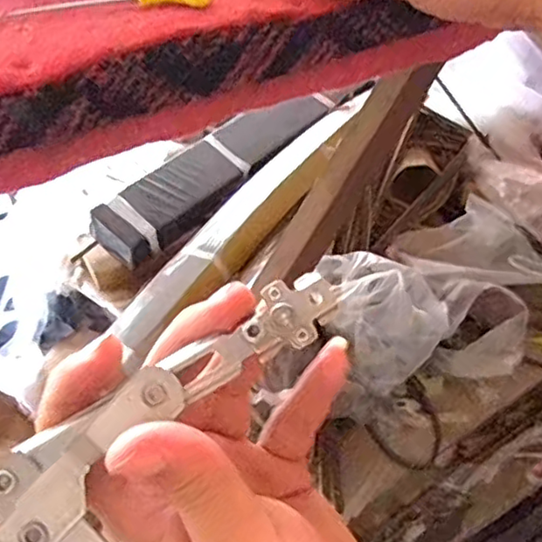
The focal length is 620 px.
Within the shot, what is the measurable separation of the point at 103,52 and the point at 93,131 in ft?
0.141

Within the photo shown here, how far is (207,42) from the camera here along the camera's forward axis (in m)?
0.362

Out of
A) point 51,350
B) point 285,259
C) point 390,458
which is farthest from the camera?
point 51,350

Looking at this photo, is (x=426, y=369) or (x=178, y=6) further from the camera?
(x=426, y=369)

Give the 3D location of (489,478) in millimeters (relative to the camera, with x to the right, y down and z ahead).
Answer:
(373, 353, 1044)

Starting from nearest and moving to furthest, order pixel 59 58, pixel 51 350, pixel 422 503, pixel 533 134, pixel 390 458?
1. pixel 59 58
2. pixel 390 458
3. pixel 422 503
4. pixel 51 350
5. pixel 533 134

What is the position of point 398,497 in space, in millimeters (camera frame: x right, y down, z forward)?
(205, 366, 992)

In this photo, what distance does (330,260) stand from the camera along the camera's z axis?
3.126 ft

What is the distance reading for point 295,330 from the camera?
8.86 inches

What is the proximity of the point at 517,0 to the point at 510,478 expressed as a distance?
2.953ft

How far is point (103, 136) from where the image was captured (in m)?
0.360

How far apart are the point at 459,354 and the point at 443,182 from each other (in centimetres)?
44.0

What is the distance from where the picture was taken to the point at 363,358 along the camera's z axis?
828mm

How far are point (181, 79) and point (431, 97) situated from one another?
1.210 metres

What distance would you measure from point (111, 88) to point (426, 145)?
0.965 m

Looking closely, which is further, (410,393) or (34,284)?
(34,284)

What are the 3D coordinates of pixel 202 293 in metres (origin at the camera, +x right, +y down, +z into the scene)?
(-0.109, 0.036, 1.001)

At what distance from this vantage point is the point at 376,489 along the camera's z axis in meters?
0.796

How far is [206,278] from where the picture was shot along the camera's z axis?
39.94 inches

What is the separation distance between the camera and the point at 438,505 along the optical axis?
3.306ft

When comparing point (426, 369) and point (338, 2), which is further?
point (426, 369)

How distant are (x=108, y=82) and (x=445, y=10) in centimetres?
20.1

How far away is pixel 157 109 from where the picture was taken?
365mm
